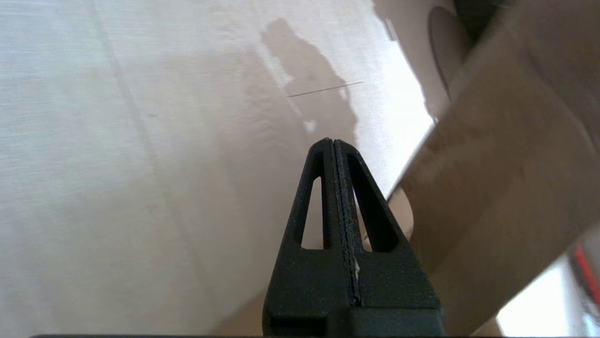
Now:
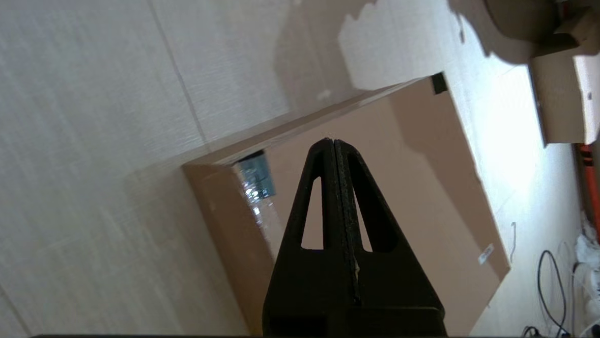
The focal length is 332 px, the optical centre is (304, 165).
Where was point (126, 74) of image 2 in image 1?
[98, 226]
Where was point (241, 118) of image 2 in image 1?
[232, 254]
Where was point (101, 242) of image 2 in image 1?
out of view
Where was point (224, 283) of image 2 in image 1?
out of view
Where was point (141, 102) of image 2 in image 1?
[115, 258]
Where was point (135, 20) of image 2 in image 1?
[110, 162]
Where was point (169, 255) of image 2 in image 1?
out of view
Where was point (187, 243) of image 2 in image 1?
out of view
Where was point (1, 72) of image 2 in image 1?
out of view
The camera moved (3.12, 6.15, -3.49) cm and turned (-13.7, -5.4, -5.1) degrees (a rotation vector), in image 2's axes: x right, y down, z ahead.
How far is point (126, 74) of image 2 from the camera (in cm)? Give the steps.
Same point in image 1: (98, 226)
Lens distortion: small
Without the rotation = (98, 226) rotated by (13.7, 5.4, 5.1) degrees = (140, 129)
Disparity in y = 129 - 74 = 55 px
Pixels from centre = 129 - 165 = -36 px
Depth = (focal length * move down - pixels from centre * move ahead) / disparity = (332 * 6.15 - (-36) * (-3.49)) / 55 = (2041.8 - 125.64) / 55 = 1916.16 / 55 = 34.8 cm
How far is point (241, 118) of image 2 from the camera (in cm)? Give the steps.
Same point in image 1: (232, 254)
Lens distortion: small
Without the rotation = (232, 254) rotated by (13.7, 5.4, 5.1) degrees = (262, 167)
Disparity in y = 167 - 118 = 49 px
Pixels from centre = 167 - 165 = 2 px
Depth = (focal length * move down - pixels from centre * move ahead) / disparity = (332 * 6.15 - 2 * (-3.49)) / 49 = (2041.8 - (-6.98)) / 49 = 2048.78 / 49 = 41.8 cm
